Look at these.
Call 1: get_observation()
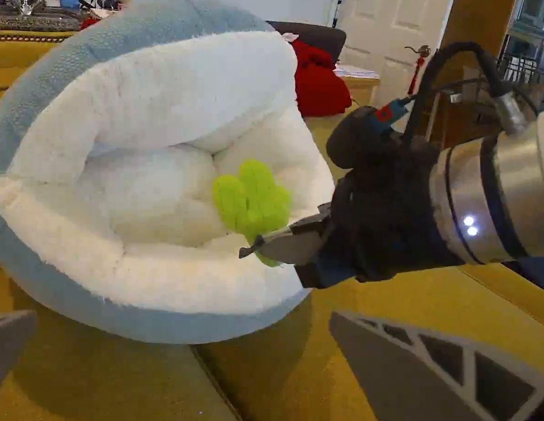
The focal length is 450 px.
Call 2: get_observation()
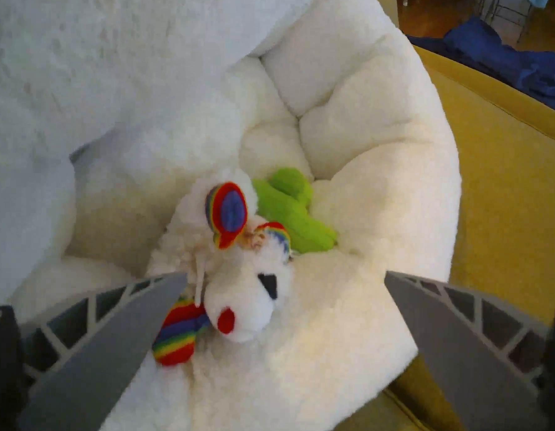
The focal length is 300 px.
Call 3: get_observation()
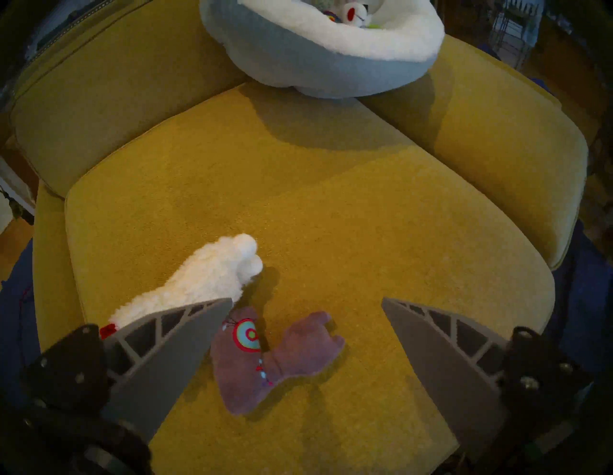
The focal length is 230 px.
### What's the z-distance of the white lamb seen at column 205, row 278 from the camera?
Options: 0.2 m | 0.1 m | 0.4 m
0.2 m

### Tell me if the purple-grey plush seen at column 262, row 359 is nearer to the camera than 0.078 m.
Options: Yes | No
No

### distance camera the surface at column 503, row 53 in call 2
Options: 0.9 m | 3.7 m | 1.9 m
1.9 m

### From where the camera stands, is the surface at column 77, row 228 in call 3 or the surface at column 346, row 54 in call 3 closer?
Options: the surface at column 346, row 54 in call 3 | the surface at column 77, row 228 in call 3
the surface at column 346, row 54 in call 3

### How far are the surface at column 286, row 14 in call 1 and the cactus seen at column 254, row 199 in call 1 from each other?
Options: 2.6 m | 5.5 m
2.6 m

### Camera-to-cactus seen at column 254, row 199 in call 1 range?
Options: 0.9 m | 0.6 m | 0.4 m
0.4 m

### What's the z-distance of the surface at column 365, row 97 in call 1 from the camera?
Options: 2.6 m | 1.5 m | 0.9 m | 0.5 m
2.6 m

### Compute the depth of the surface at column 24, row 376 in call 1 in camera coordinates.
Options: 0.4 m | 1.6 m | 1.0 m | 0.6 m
0.4 m

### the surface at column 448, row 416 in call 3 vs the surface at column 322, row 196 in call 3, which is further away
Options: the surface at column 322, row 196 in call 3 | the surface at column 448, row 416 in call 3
the surface at column 322, row 196 in call 3

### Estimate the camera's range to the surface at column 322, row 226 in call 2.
0.2 m.

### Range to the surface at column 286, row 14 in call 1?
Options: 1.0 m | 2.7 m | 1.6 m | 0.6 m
2.7 m

